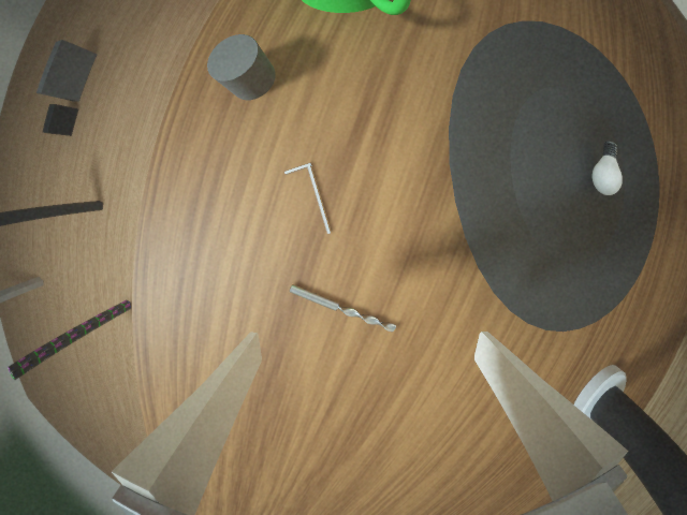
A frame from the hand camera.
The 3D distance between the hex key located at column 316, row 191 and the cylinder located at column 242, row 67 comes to 9.4cm.
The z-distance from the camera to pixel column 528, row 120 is 15.3cm.
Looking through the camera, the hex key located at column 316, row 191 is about 17.4cm away.
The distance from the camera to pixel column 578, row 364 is 19.8cm.
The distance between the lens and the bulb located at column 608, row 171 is 13.2cm.
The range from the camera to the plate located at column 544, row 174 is 16.0cm.
